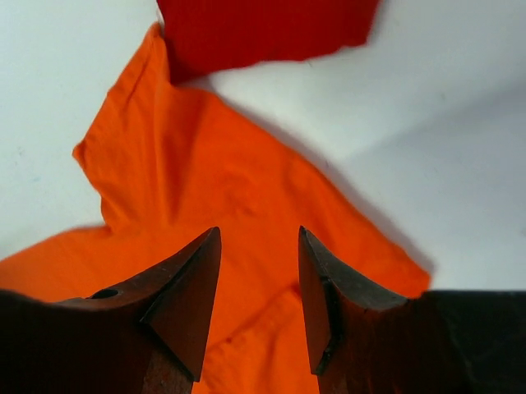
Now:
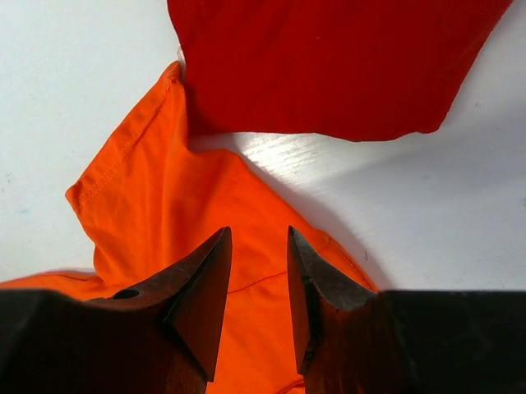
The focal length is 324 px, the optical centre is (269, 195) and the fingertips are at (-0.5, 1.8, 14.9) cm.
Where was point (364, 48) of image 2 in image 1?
out of view
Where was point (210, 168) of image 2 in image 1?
[192, 110]
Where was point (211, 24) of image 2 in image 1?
out of view
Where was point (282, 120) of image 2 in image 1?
[245, 54]
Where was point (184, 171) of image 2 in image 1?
[171, 116]
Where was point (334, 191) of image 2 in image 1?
[294, 111]
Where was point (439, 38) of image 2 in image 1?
out of view
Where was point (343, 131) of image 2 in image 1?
[292, 53]
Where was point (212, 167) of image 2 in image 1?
[193, 108]
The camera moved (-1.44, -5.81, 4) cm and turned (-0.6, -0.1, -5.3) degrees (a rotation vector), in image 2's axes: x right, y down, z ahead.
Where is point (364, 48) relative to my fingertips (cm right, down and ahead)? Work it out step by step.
Same point in image 1: out of view, so can't triangulate
Depth ≈ 14.9 cm
Right of the camera = (x − centre x) × depth / focal length = (364 − 269) × 14.9 / 324 = 4.4 cm
Down from the camera = (y − centre y) × depth / focal length = (48 − 195) × 14.9 / 324 = -6.8 cm
From the fingertips = (right, down, depth) − fingertips = (4.4, -6.8, 14.9) − (-0.5, 1.8, 14.9) = (4.9, -8.6, 0.0) cm
Between the fingers? no
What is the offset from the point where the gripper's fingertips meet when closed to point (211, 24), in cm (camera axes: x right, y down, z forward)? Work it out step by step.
Same point in image 1: out of view, so can't triangulate
Depth ≈ 17.7 cm
Right of the camera ≈ -3.2 cm
Down from the camera ≈ -9.5 cm
From the fingertips = (right, down, depth) − fingertips = (-3.2, -9.5, 17.7) − (-0.5, 1.8, 14.9) = (-2.7, -11.3, 2.8) cm
Between the fingers? no
